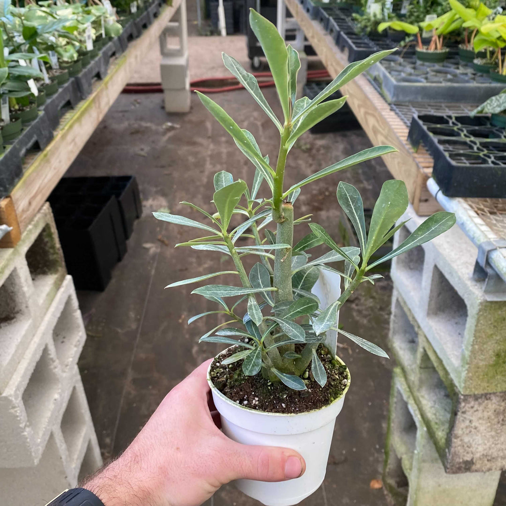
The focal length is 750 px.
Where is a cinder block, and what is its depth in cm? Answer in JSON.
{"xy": [175, 72], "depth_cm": 456.3}
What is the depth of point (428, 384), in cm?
166.3
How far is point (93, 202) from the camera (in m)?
2.903
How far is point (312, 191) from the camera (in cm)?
346.2
